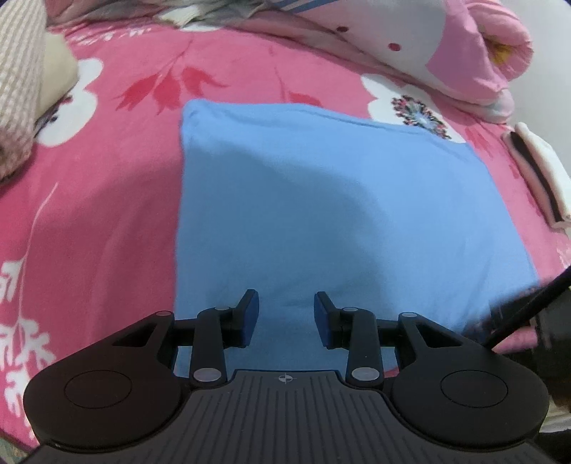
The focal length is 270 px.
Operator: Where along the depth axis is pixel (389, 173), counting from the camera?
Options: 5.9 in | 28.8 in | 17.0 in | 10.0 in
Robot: 10.0 in
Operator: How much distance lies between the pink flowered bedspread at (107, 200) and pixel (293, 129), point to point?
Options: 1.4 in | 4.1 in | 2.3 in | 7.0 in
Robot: 7.0 in
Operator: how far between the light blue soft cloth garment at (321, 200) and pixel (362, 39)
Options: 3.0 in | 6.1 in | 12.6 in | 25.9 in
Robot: 12.6 in
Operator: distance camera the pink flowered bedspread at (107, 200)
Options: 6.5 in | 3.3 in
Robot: 6.5 in
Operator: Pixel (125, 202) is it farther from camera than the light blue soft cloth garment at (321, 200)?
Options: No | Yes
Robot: No
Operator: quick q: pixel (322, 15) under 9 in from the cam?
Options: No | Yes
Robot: No
